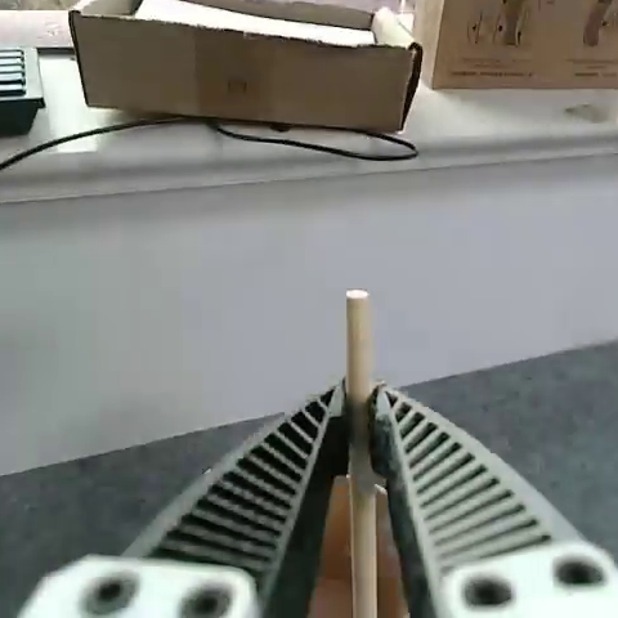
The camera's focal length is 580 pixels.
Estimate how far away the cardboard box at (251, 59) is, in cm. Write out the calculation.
Actual size ≈ 19.3 cm
Edge pixels: (75, 47), (418, 72)
Apparent size = √((418 - 75)² + (72 - 47)²) = 344 px
Depth = focal length · actual size / apparent size = 580 · 19.3 / 344 = 32.5 cm
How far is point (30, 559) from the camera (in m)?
0.402
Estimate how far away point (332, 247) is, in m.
0.442
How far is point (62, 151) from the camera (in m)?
0.315
